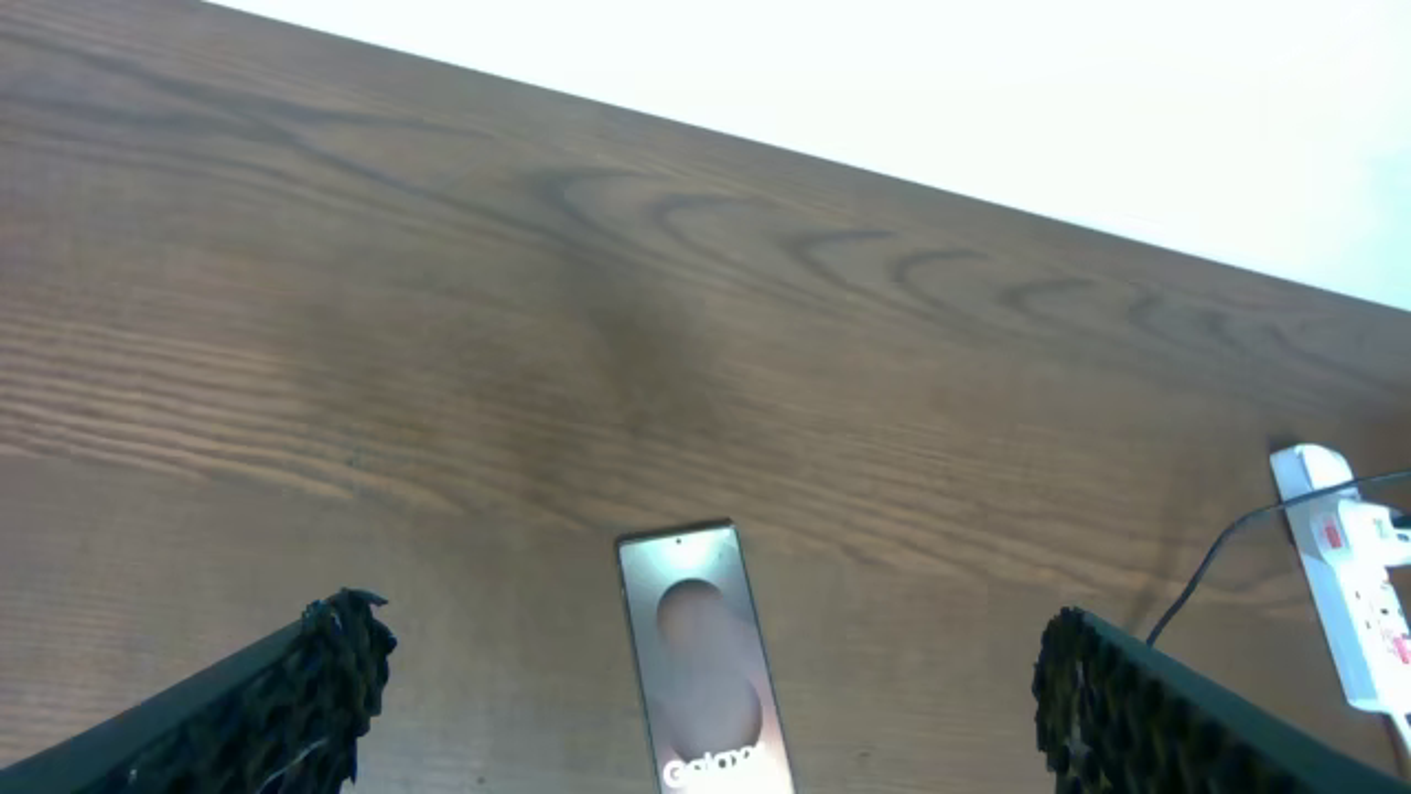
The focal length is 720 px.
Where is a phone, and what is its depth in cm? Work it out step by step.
Position in the image: (693, 625)
Edge pixels: (639, 677), (764, 653)
Apparent size = √((764 - 639)² + (677 - 653)²) = 127 px
Real size ≈ 7.7 cm
Depth = focal length × real size / apparent size = 720 × 7.7 / 127 = 43.7 cm
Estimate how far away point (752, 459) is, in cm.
48.4
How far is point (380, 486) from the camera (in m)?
0.415
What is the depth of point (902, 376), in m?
0.547
